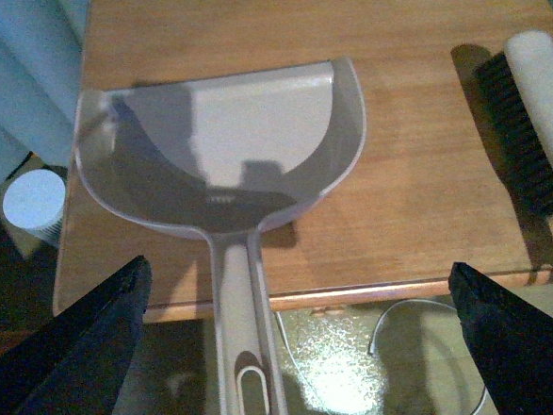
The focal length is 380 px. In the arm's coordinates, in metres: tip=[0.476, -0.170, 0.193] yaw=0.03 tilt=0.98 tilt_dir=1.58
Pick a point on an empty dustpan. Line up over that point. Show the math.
Empty dustpan: pixel (220, 151)
Where the gripper would land: (272, 324)
Error right in the picture ≈ -0.041 m
Error up in the picture ≈ 0.152 m
Picture right, in the arm's axes = (cos(yaw), sin(yaw)) = (cos(0.03), sin(0.03)) = (1.000, 0.030)
Picture up, in the arm's axes = (-sin(yaw), cos(yaw)) = (-0.030, 1.000)
Move = error right * picture right + error up * picture up = -0.041 * (1.000, 0.030) + 0.152 * (-0.030, 1.000) = (-0.046, 0.151) m
New position = tip + move = (0.476, -0.170) + (-0.046, 0.151) = (0.430, -0.019) m
Distance to move = sqrt((-0.046)^2 + 0.151^2) = 0.158 m
Lined up before the move (within 0.02 m)? 0.158 >= 0.02, so no
